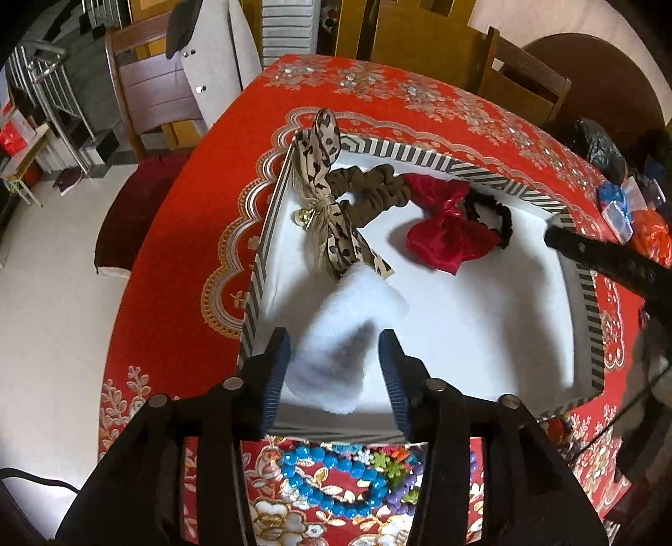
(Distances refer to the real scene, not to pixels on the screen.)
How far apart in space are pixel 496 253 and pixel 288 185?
19.7 cm

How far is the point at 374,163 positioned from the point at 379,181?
2.9cm

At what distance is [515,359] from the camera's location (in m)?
0.170

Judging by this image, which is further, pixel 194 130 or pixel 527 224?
pixel 194 130

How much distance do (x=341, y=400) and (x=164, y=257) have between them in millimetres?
172

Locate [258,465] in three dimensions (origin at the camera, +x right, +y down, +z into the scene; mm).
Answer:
(-48, 122, 128)

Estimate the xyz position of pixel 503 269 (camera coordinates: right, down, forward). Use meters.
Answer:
(0.159, -0.005, 0.204)

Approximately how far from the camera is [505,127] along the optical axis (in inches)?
13.39

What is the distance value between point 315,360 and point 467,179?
223mm

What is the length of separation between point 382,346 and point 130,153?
1986 millimetres

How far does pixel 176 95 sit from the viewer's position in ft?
1.659

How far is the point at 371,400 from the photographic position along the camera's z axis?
0.152 m

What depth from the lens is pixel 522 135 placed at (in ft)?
1.131

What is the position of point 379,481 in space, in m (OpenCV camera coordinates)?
(0.029, 0.131, 0.124)

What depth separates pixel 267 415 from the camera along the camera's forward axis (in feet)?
0.236

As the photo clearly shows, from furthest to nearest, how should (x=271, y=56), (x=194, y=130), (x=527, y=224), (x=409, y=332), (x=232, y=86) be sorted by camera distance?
(x=194, y=130) > (x=271, y=56) > (x=232, y=86) > (x=527, y=224) > (x=409, y=332)

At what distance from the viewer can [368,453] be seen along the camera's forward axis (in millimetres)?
135

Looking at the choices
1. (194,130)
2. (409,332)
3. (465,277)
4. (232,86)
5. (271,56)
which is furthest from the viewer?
(194,130)

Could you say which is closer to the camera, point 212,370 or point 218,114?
point 212,370

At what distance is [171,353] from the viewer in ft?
0.494

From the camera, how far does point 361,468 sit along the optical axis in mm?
127

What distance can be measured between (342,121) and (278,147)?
88mm

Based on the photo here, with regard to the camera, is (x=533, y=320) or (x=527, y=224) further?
(x=527, y=224)
